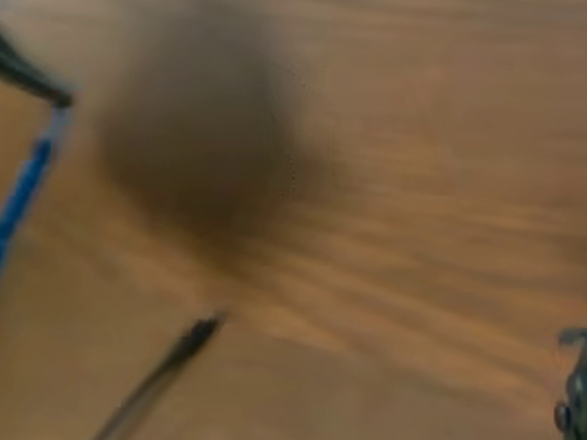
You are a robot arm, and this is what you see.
**Along the viewing direction, how far away is the spot at pixel 3,188?**
0.514 m

**Let me know the depth of the spot at pixel 337,12.**
0.463 m

**Looking at this photo, is the spot at pixel 561,284 or the spot at pixel 500,14 farther from where the picture was taken?**
the spot at pixel 500,14

**For this image, determine the depth of the spot at pixel 152,399.**
0.360 m

**How far away from the viewer does the spot at pixel 544,412 sit?**
0.289 m

